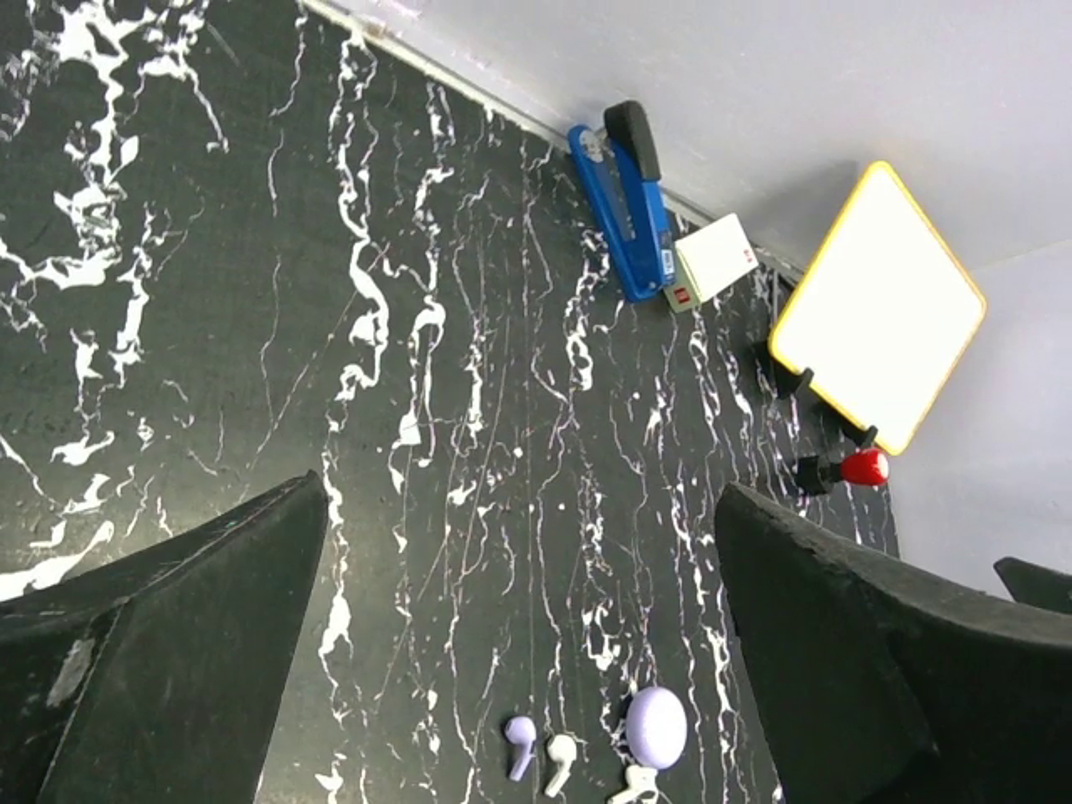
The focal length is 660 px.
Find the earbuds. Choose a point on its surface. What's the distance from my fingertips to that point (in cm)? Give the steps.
Where the fingertips would meet: at (516, 490), depth ≈ 14.9 cm
Earbuds: at (521, 746), depth ≈ 36.2 cm
Ahead = object depth - fingertip depth = 36.2 - 14.9 = 21.3 cm
Right of the fingertips ≈ 0.1 cm
Down from the fingertips ≈ 17.0 cm
Distance = √(ahead² + right² + down²) = √(21.3² + 0.1² + 17.0²) = 27.3 cm
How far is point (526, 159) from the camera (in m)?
0.49
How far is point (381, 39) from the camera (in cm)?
42.6
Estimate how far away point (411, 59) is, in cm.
43.9
